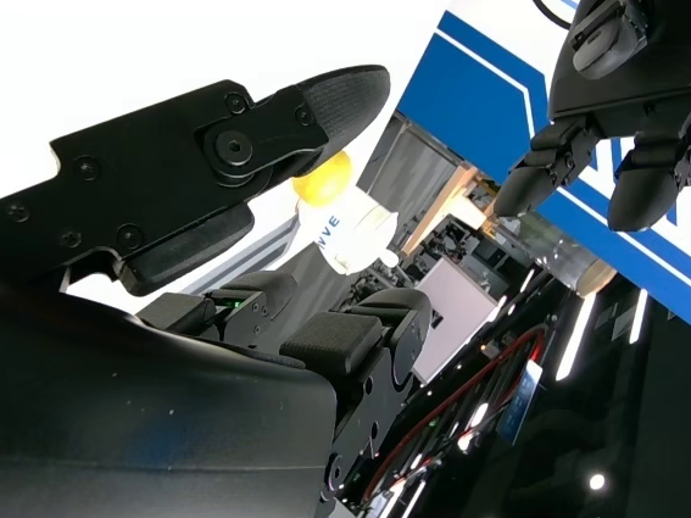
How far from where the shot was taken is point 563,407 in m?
3.695

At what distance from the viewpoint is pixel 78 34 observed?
21.3 cm

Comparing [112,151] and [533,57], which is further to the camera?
[533,57]

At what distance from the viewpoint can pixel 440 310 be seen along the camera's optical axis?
1313 millimetres

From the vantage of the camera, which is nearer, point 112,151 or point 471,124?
point 112,151

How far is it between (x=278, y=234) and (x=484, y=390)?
4424 mm

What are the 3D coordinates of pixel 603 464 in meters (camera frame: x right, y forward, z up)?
(1.589, 2.953, -1.268)

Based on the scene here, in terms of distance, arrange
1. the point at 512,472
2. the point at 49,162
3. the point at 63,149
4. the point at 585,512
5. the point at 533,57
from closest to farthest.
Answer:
the point at 63,149 → the point at 49,162 → the point at 533,57 → the point at 585,512 → the point at 512,472

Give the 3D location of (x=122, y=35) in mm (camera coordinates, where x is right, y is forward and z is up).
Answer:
(-110, 233, 110)

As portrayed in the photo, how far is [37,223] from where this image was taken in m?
0.068

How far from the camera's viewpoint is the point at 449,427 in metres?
4.644

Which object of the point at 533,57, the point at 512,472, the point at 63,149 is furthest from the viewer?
the point at 512,472

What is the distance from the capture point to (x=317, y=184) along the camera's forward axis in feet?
1.532

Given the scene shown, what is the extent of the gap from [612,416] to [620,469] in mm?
445

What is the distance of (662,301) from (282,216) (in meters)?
0.873

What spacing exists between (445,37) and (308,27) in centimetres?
71.3

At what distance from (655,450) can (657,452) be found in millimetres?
28

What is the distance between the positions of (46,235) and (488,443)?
4.533 meters

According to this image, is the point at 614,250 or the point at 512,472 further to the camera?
the point at 512,472

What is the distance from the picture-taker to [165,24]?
250 millimetres

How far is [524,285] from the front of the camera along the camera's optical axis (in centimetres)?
494.5

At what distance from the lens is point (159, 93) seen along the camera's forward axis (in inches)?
11.12

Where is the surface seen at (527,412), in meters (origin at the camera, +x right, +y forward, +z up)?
(1.500, 3.979, -1.270)
